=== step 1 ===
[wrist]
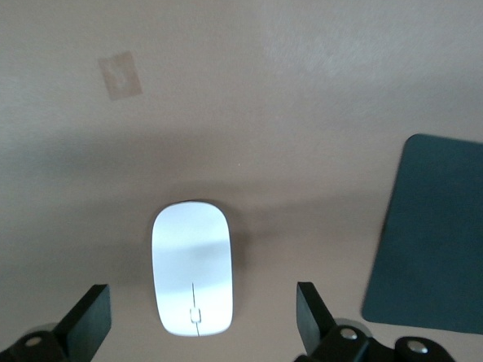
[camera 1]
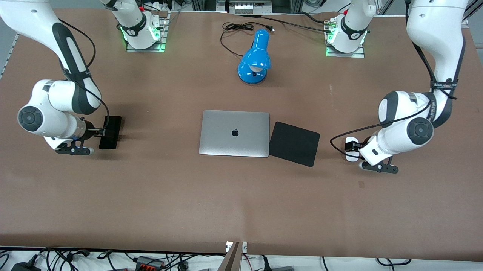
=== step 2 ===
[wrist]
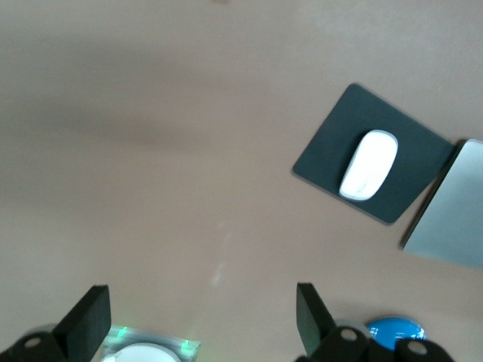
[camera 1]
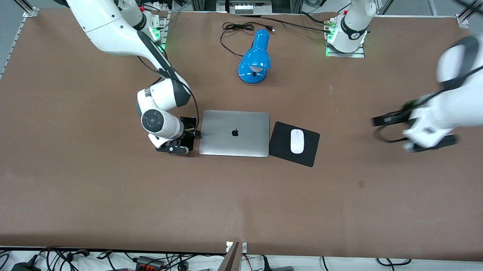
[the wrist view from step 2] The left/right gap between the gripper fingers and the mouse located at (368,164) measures 8.7 inches right.
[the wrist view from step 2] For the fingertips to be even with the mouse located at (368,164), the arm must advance 11.9 inches.
